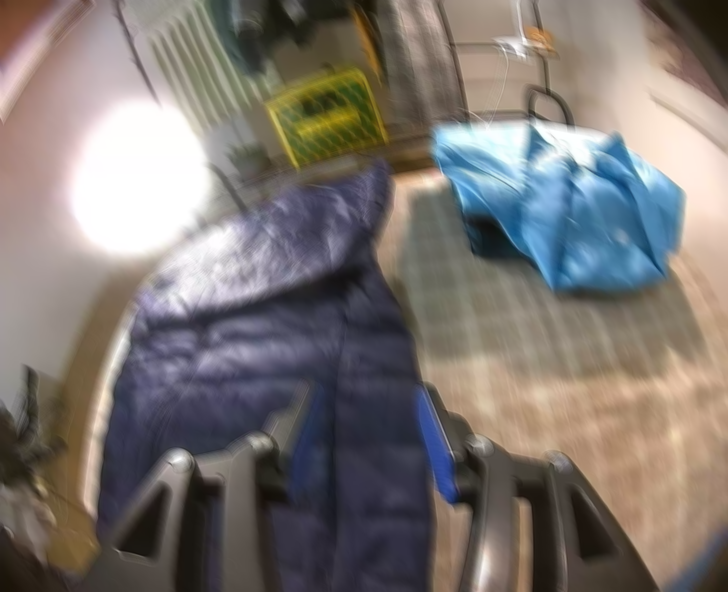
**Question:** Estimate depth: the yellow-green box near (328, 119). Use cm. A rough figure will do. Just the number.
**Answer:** 73

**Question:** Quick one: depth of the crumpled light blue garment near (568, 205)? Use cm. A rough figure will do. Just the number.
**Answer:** 20

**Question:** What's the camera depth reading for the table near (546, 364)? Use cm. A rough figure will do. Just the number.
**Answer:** 20

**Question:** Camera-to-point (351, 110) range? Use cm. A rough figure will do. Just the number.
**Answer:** 71

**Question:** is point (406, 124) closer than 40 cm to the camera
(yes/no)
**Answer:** No.

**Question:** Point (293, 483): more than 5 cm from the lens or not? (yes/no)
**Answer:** Yes.

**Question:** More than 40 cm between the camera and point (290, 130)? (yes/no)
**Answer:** Yes.

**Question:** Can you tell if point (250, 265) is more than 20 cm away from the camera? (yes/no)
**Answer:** Yes.

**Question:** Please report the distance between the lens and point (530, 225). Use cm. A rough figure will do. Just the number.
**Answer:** 21

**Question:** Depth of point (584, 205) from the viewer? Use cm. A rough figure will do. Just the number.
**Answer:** 19

